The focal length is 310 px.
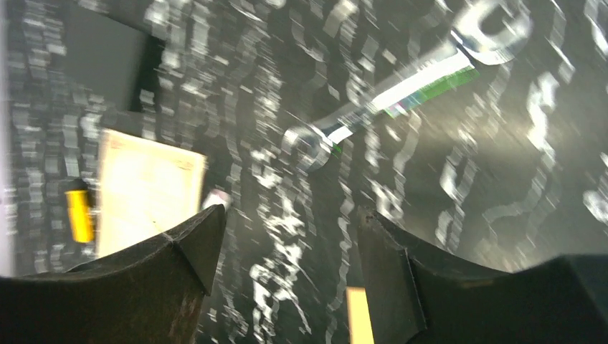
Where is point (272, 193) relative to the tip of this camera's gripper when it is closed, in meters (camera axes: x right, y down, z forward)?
(-0.028, 0.002, 0.193)

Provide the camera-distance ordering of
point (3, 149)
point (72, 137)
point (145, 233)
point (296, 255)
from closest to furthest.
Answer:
point (296, 255) → point (145, 233) → point (72, 137) → point (3, 149)

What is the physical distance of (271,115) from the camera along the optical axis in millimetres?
334

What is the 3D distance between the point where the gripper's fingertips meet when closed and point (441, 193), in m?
0.175

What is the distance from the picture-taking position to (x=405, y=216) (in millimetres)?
284

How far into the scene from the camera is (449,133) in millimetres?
263

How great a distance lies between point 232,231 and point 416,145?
228 millimetres

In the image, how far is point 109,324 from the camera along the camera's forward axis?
0.061 m

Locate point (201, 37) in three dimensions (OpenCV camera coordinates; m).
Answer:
(-0.122, -0.163, 0.365)

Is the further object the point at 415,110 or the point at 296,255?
the point at 296,255

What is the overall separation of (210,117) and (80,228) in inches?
11.93

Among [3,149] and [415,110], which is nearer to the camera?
[415,110]

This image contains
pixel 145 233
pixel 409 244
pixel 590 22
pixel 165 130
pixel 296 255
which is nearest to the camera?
pixel 409 244

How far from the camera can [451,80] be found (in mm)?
258

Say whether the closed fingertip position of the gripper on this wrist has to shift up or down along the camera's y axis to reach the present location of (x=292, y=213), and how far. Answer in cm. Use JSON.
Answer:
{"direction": "down", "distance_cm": 2.3}

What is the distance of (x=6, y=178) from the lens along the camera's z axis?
23.34 inches

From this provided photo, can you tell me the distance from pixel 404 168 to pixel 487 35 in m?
0.123

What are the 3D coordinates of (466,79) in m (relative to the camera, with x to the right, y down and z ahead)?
(0.133, -0.078, 0.254)

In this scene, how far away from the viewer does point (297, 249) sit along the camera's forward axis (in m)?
0.335

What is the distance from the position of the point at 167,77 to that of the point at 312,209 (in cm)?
25.3

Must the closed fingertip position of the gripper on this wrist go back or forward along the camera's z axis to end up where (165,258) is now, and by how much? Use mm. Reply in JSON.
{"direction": "back", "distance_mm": 64}

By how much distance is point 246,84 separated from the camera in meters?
0.345

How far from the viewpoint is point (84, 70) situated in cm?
42.4

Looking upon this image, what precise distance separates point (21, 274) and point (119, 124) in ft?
1.388

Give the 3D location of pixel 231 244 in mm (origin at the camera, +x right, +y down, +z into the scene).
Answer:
(-88, 82, 371)

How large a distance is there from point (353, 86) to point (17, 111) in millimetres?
622

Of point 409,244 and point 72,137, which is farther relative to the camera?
point 72,137
